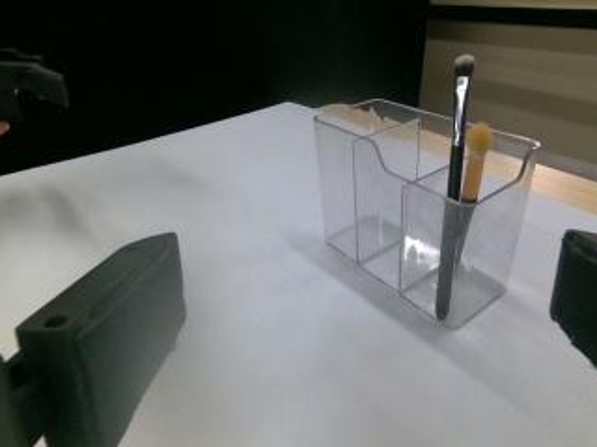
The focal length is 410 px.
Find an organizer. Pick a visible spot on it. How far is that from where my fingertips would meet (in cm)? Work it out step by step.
Where the fingertips would meet: pixel (363, 246), depth ≈ 11.2 cm
Organizer: pixel (431, 243), depth ≈ 21.6 cm
Forward = object depth - fingertip depth = 21.6 - 11.2 = 10.4 cm
Right of the fingertips ≈ 4.5 cm
Down from the fingertips ≈ 0.4 cm
Total distance = √(forward² + right² + down²) = √(10.4² + 4.5² + 0.4²) = 11.3 cm
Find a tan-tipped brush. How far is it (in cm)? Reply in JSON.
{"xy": [478, 135], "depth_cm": 14.7}
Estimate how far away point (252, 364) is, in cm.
22.3
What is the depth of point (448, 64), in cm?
159.2
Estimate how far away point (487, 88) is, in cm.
150.7
